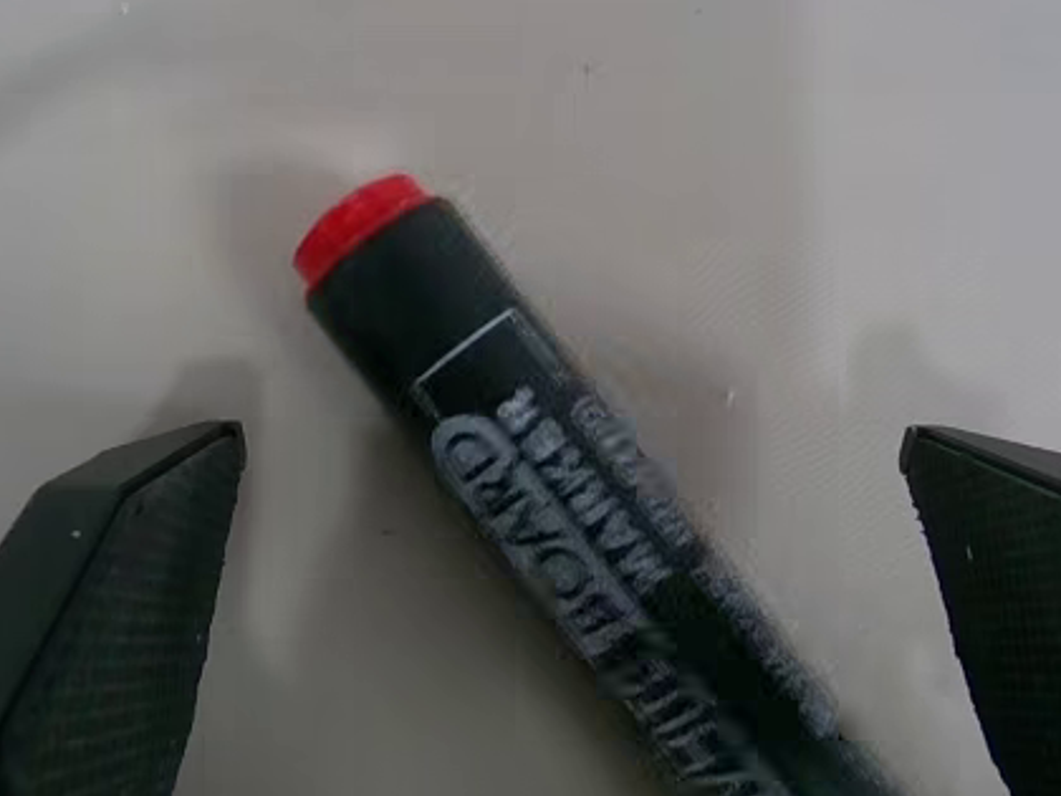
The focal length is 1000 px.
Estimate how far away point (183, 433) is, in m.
0.092
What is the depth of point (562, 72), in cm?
12.6
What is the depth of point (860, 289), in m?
0.126
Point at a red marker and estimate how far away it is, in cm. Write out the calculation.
Location: (622, 607)
Endpoints: (588, 669), (724, 563)
Apparent span = sqrt((724 - 588)^2 + (669 - 563)^2) = 172 px
True span: about 1.7 cm
Distance from the camera = focal length * true span / apparent span = 1000 * 1.7 / 172 = 9.9 cm
